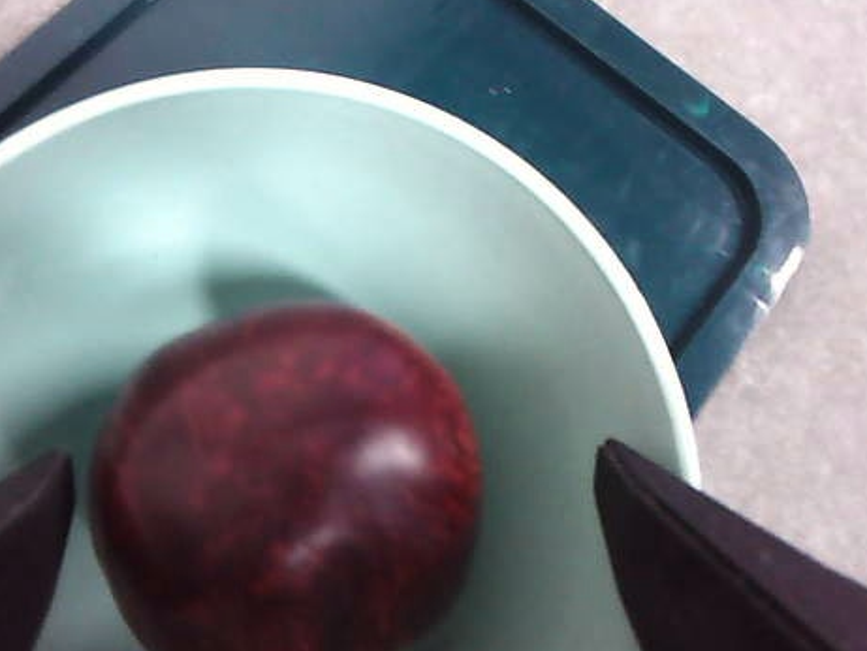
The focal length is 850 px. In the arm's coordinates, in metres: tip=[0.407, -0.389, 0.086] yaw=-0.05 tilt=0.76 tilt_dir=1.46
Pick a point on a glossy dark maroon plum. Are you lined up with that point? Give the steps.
Glossy dark maroon plum: at (286, 523)
Where the gripper would land if it went straight down: (344, 469)
Error right in the image ≈ -0.008 m
Error up in the image ≈ -0.008 m
Image right, in the arm's axes = (cos(yaw), sin(yaw)) = (cos(-0.05), sin(-0.05)) = (0.999, -0.050)
Image up, in the arm's axes = (-sin(yaw), cos(yaw)) = (0.050, 0.999)
Move = error right · image right + error up · image up = -0.008 · (0.999, -0.050) + (-0.008) · (0.050, 0.999) = (-0.008, -0.008) m
Goal = tip + move = (0.407, -0.389) + (-0.008, -0.008) = (0.399, -0.397) m
Distance to move = √((-0.008)² + (-0.008)²) = 0.011 m
Lined up (within 0.02 m)? 0.011 < 0.02, so yes
